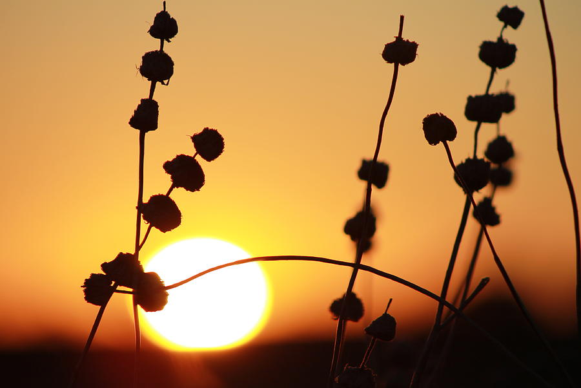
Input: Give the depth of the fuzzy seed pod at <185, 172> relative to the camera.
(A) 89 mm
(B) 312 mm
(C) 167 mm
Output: (B) 312 mm
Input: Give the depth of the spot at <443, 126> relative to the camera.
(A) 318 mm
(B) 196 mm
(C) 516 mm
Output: (A) 318 mm
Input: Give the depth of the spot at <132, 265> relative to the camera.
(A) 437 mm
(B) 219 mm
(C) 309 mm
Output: (C) 309 mm
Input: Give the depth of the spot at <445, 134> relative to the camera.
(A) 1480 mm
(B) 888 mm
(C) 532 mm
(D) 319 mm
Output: (D) 319 mm
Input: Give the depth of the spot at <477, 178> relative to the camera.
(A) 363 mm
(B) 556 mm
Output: (A) 363 mm
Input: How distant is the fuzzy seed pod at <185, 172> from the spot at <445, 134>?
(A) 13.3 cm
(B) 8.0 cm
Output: (B) 8.0 cm
